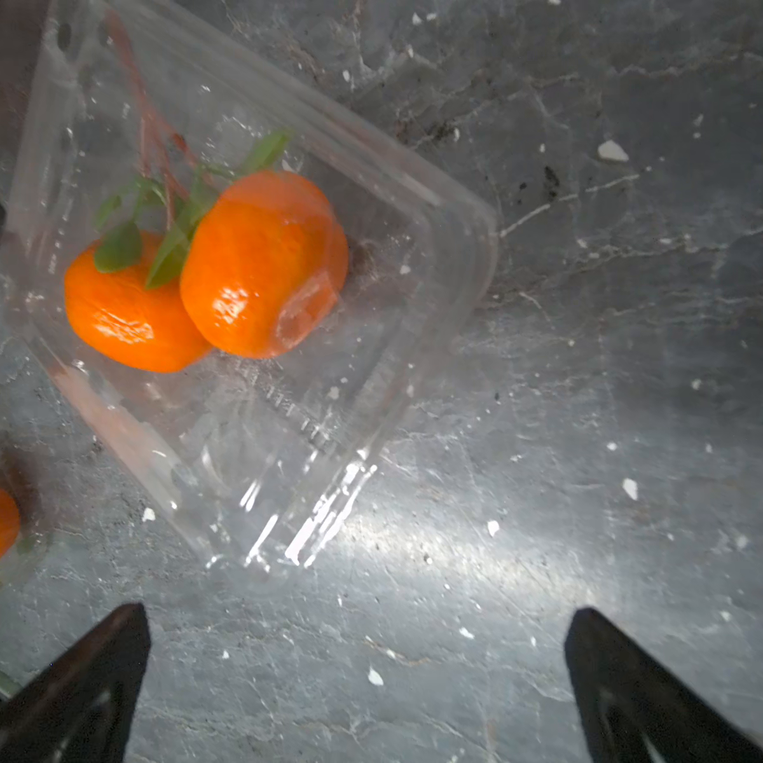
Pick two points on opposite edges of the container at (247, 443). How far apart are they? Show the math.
Actual size ≈ 22.4 cm
Opposite edges: (94, 430), (307, 87)
Apparent size = √((307 - 94)² + (430 - 87)²) = 404 px
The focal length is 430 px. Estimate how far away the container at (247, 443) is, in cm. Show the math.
Distance from the camera = focal length × actual size / apparent size = 430 × 22.4 / 404 = 23.8 cm
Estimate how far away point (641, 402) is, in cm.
14.4
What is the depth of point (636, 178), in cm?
13.6
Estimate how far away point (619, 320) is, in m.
0.143
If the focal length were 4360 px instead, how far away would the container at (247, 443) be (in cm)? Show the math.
Distance from the camera = focal length × actual size / apparent size = 4360 × 22.4 / 404 = 241.7 cm
